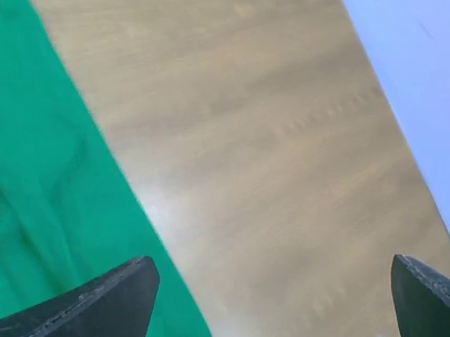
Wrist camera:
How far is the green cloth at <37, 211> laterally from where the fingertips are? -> Left by 8.3 inches
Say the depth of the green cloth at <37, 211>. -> Approximately 14.6 inches
